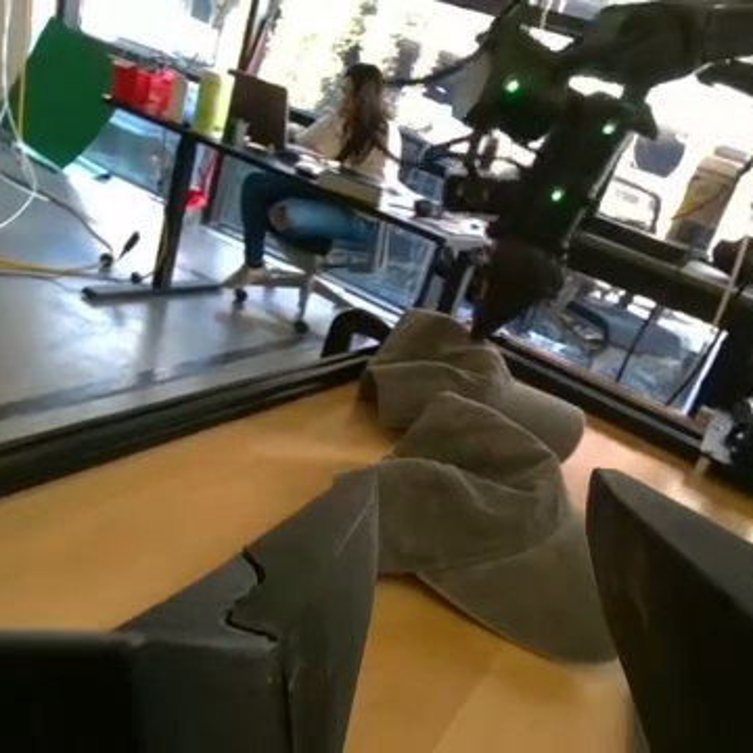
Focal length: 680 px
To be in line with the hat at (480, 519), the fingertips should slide 3.2 cm to the right.
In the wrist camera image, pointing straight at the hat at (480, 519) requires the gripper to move down.
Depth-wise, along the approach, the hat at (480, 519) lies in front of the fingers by 24.5 cm.
